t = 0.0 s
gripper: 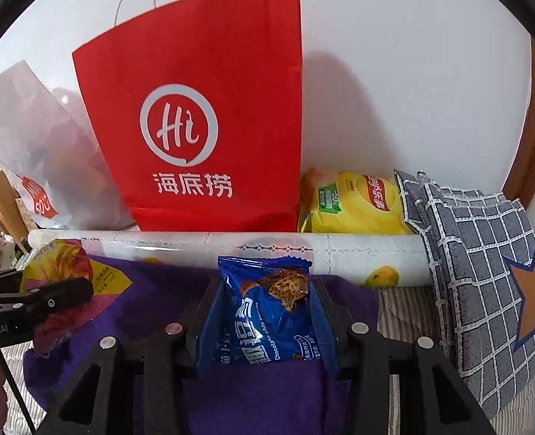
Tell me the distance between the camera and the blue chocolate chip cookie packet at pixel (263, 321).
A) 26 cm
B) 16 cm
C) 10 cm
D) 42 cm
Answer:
C
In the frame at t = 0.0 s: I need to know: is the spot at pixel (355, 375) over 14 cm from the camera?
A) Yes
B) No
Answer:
B
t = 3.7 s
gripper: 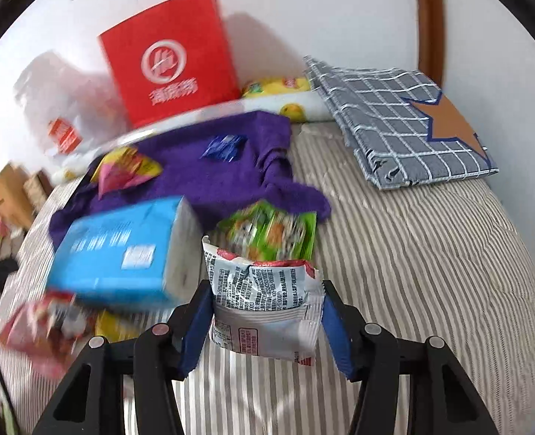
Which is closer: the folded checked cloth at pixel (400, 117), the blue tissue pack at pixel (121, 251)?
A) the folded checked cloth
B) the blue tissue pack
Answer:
B
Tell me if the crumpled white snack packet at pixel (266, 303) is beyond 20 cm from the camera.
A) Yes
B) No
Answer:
B
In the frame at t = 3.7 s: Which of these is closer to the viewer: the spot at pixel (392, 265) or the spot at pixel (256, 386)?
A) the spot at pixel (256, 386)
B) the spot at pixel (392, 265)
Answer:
A
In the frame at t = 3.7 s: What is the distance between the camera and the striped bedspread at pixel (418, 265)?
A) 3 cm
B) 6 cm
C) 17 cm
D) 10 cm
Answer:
C
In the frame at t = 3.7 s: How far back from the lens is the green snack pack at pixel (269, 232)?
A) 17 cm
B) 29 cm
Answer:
A
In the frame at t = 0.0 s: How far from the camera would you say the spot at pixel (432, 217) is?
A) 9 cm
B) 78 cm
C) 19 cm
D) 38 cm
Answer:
C
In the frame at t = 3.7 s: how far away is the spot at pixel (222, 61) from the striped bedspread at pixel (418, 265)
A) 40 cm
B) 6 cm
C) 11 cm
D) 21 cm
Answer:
A
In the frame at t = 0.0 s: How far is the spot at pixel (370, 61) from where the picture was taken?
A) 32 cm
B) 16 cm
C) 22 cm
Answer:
C
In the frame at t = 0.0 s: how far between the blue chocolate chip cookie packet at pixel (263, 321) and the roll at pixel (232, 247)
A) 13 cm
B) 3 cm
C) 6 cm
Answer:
A
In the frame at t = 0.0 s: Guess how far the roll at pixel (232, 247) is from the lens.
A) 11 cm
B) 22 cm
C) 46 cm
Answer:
B
